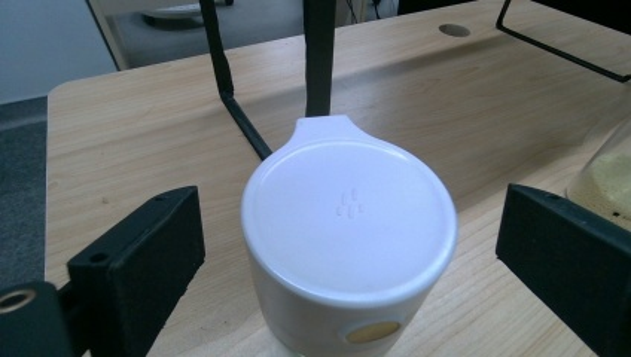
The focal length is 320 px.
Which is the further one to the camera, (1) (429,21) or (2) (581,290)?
(1) (429,21)

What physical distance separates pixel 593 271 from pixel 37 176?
1493 millimetres

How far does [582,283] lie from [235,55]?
21.69 inches

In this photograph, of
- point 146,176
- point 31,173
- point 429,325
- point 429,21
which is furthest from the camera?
point 31,173

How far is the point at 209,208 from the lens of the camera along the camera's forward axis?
0.312m

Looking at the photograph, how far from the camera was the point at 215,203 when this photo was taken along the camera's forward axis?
31.8 cm

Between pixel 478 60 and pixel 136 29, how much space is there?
209.8 cm

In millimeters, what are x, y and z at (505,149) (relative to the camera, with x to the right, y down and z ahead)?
(230, -36, 390)

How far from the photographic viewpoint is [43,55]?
1.245 metres

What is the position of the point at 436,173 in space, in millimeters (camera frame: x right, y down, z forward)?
(134, -7, 358)

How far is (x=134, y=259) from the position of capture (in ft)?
0.208

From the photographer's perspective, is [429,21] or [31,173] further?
[31,173]

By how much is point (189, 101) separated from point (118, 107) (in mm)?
90

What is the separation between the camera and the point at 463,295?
26.1cm

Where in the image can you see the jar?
[350, 246]

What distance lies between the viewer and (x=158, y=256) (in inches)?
2.81

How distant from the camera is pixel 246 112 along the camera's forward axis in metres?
0.426

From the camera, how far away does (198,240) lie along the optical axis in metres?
0.092
